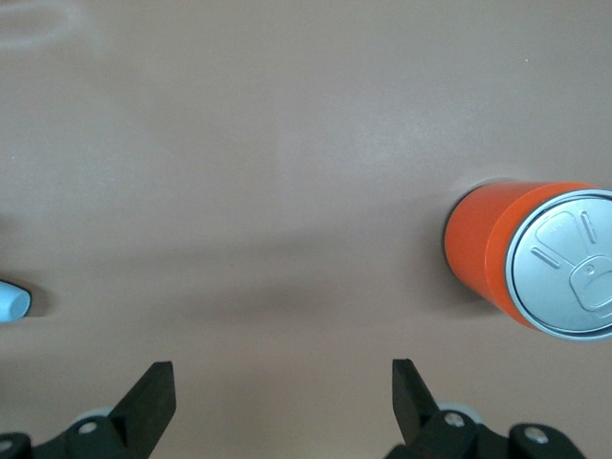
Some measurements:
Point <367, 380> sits 639 mm from the camera.
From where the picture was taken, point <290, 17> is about 572 mm away.
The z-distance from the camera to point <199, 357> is 658 mm.
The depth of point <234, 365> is 654 mm.
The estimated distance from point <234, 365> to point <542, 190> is 542 mm.
